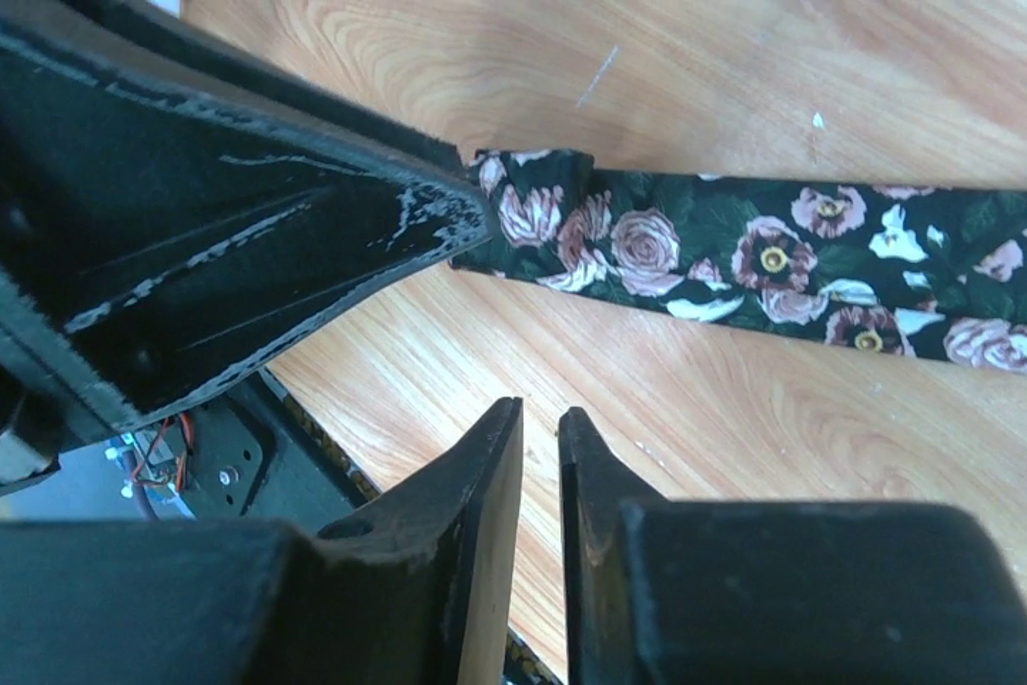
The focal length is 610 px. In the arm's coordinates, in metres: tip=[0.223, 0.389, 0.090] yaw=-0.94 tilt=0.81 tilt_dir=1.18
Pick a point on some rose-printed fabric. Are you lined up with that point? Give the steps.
Rose-printed fabric: at (986, 278)
Where the gripper would land if it went straight down: (649, 351)
Gap right in the image ≈ 0.093 m
Gap up in the image ≈ 0.030 m
Image right, in the arm's axes = (cos(yaw), sin(yaw)) = (cos(-0.94), sin(-0.94)) = (0.590, -0.808)
Image up, in the arm's axes = (-sin(yaw), cos(yaw)) = (0.808, 0.590)
Move = gap right × image right + gap up × image up = 0.093 × (0.590, -0.808) + 0.030 × (0.808, 0.590) = (0.079, -0.057) m
Goal = tip + move = (0.223, 0.389) + (0.079, -0.057) = (0.302, 0.332) m
Length of the move = √(0.079² + (-0.057)²) = 0.097 m
Lined up (within 0.02 m)? 0.097 ≥ 0.02, so no
